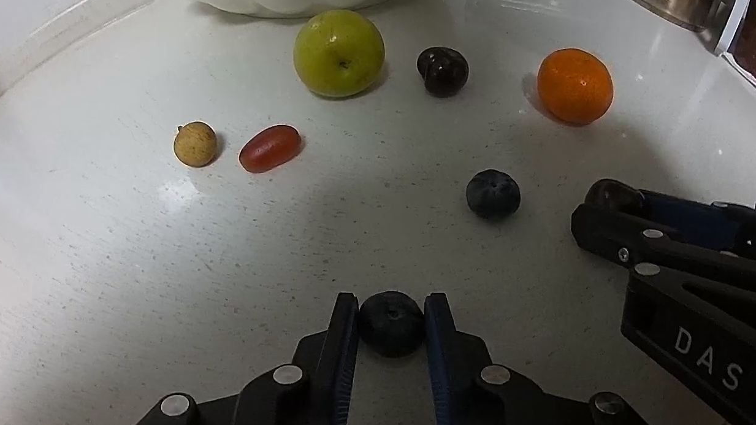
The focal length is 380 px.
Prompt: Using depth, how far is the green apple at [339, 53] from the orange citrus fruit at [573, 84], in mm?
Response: 121 millimeters.

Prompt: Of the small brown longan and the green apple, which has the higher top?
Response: The green apple.

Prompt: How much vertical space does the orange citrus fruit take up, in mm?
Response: 34 millimeters.

